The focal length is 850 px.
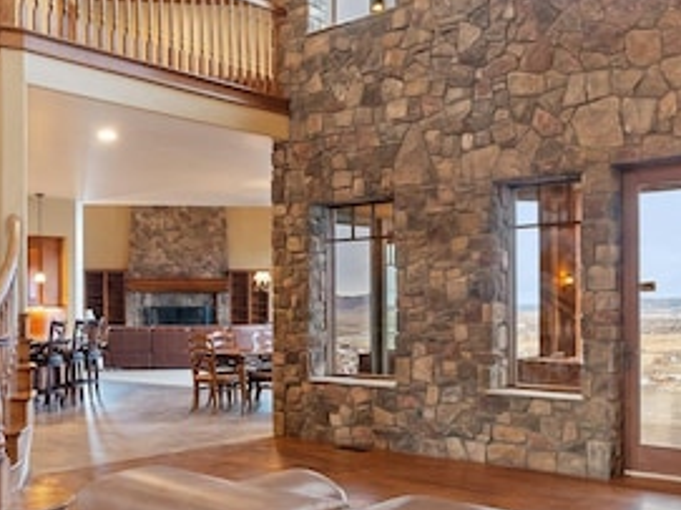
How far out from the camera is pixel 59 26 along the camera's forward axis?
663cm

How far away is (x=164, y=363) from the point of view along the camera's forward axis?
16.6m

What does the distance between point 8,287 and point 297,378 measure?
2986 mm

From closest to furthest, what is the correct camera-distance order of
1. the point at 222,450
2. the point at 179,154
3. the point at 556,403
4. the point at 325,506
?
the point at 325,506, the point at 556,403, the point at 222,450, the point at 179,154

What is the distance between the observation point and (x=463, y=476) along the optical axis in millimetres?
5694

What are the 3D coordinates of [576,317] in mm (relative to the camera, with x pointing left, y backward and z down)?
(-1722, -6029, 457)

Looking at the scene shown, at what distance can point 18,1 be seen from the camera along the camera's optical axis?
6.30 metres

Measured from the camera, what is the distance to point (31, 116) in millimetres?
7714

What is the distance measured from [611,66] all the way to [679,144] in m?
0.74

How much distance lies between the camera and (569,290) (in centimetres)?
615

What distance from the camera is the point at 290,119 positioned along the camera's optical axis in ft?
25.8

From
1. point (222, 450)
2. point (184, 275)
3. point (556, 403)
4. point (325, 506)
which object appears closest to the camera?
point (325, 506)

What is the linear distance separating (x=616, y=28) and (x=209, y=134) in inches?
158

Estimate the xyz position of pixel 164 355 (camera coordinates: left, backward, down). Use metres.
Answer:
(3.24, -16.60, 1.93)

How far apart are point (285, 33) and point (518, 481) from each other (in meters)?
4.56

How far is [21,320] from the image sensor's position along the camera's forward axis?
5528 millimetres

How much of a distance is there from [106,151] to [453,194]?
431 centimetres

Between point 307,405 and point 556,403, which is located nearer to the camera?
point 556,403

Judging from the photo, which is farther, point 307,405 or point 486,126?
point 307,405

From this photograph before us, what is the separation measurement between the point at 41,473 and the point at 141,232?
12336mm

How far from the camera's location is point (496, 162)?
6173mm

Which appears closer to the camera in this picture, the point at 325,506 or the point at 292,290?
the point at 325,506

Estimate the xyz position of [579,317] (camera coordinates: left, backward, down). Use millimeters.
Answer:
(-1703, -5898, 447)
